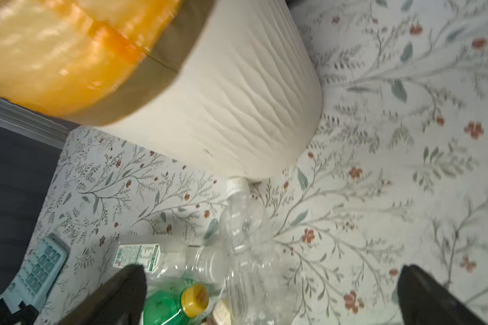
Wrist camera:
| hand lateral shift for the bin at pixel (235, 96) | Left: 1.1 inches. |
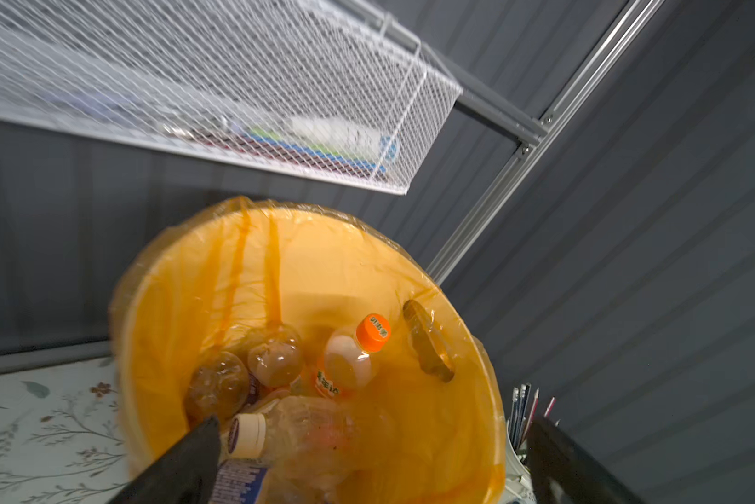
| hand lateral shift for the orange-capped bottle at pixel (354, 360) | Left: 0.6 inches. |
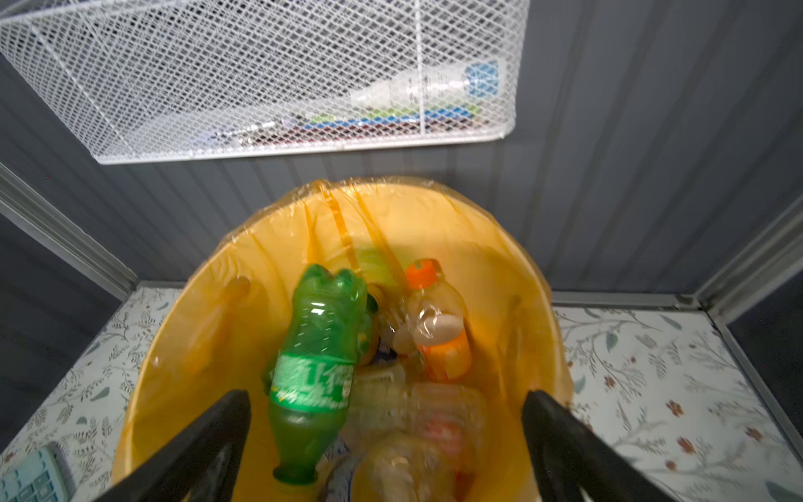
| hand lateral shift for the green bottle at pixel (316, 348) | Left: 1.7 inches. |
